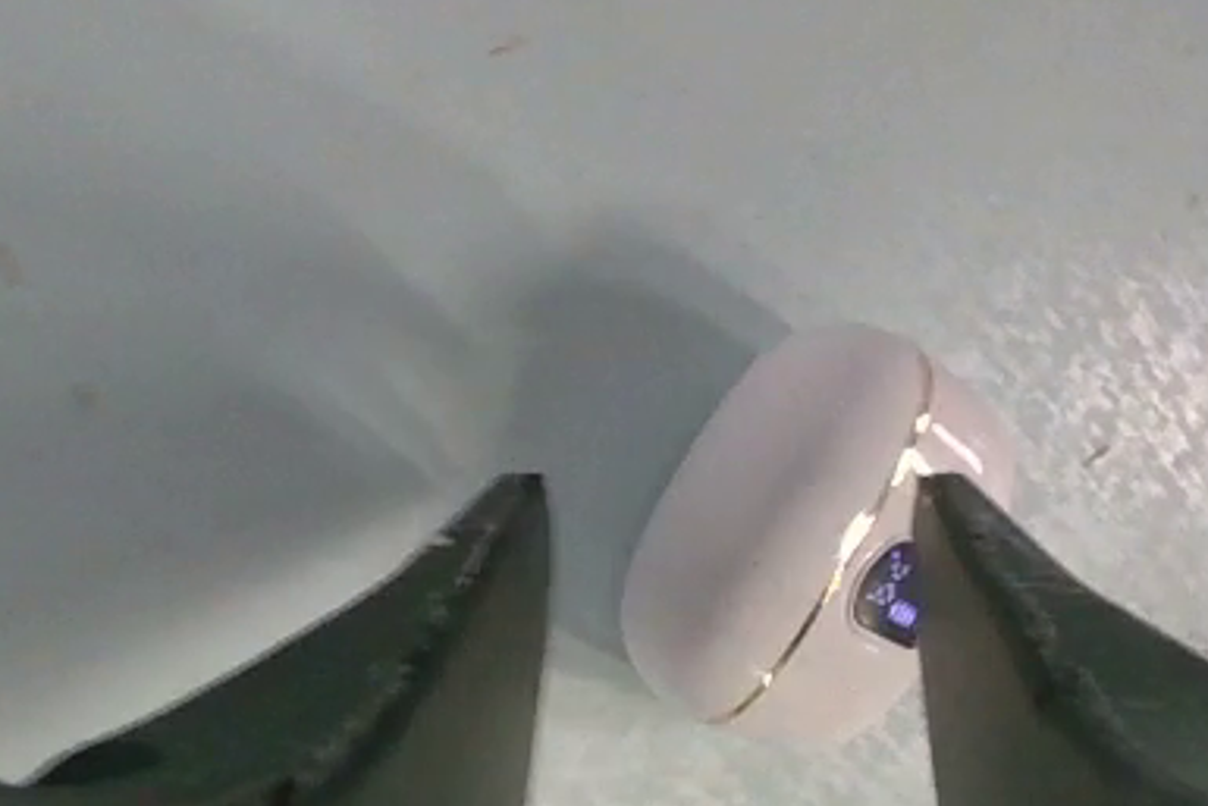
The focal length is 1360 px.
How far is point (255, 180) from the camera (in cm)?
13.8
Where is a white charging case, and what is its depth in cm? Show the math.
Location: (807, 572)
Edge pixels: (716, 722), (913, 347)
Apparent size = sqrt((913 - 716)**2 + (722 - 347)**2) = 424 px
Actual size ~ 5.0 cm
Distance from the camera = focal length * actual size / apparent size = 1360 * 5.0 / 424 = 16.0 cm
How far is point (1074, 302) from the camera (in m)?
0.223
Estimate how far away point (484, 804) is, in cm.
11.5
